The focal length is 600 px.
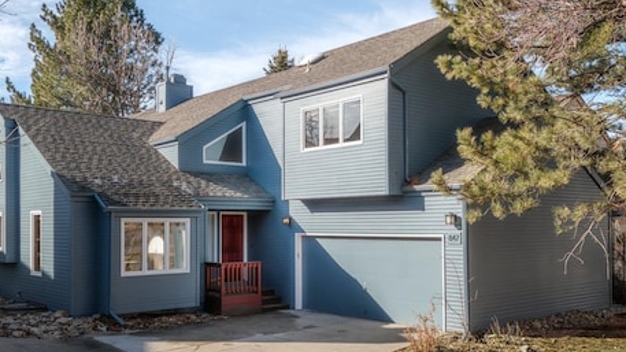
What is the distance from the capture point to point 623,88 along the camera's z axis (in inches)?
409

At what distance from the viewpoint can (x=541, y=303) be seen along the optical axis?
13104mm

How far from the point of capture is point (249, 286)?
14.2 metres

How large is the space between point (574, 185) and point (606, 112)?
4459mm

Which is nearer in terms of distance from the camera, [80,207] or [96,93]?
[80,207]

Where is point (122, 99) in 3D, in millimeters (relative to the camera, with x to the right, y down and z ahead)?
(-9756, -3936, 30460)

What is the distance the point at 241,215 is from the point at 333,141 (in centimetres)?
363

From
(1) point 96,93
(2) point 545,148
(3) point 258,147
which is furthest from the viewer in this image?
(1) point 96,93

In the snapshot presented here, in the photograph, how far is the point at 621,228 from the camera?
16267 millimetres

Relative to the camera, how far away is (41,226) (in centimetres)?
1396

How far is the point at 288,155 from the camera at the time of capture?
14615 mm

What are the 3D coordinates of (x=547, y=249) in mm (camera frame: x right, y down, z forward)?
(5006, 1597, 13351)

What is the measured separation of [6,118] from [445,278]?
37.7 ft

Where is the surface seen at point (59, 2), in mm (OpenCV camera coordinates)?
(-13375, -9191, 31325)

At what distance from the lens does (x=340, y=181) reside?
13288mm

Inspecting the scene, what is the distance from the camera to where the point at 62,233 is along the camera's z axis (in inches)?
516

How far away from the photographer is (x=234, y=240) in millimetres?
15622

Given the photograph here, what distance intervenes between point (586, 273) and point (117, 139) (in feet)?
40.6

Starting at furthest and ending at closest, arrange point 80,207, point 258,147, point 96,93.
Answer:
point 96,93 > point 258,147 > point 80,207

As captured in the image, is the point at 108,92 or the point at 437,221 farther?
the point at 108,92

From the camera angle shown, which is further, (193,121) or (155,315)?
(193,121)

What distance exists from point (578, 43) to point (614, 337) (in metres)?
5.30

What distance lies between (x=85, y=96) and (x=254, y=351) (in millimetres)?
23803
